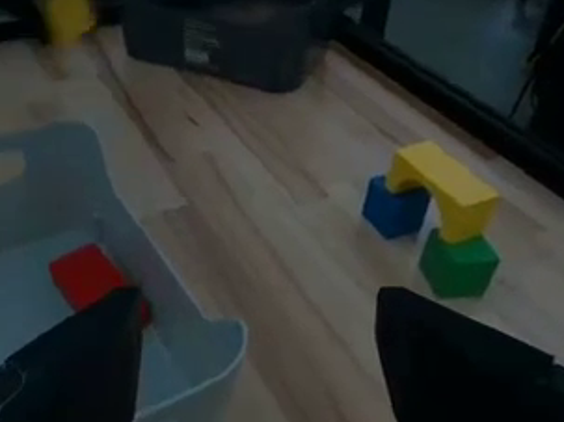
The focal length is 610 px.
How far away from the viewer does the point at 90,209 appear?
0.36 metres

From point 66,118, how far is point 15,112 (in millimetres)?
44

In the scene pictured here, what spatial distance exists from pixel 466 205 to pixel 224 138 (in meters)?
0.20

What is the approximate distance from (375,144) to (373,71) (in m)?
0.13

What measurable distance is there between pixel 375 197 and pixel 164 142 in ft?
0.56

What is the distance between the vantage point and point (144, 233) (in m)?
0.30

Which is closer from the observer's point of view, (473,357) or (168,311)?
(473,357)

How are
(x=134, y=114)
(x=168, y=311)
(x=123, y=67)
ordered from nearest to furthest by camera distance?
(x=168, y=311) → (x=134, y=114) → (x=123, y=67)

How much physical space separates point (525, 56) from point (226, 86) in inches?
99.82

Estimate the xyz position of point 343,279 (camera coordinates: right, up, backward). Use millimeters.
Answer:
(36, -42, -378)

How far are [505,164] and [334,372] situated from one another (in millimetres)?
254

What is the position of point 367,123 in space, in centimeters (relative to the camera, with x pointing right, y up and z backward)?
(7.0, 7.4, -52.1)

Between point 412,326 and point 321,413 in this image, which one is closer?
point 412,326

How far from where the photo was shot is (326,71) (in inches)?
23.20

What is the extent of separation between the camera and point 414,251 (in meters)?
0.41

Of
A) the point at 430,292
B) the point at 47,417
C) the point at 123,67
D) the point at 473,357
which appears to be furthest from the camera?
the point at 123,67

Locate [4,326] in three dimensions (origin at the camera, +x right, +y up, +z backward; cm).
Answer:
(-15.1, -6.3, -31.3)

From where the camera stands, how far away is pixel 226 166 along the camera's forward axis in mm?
453

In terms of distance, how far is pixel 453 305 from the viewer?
373mm

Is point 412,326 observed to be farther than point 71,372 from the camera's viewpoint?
Yes

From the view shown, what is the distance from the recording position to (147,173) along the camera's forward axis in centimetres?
43.6

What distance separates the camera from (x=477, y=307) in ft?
1.23

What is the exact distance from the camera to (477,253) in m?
0.36
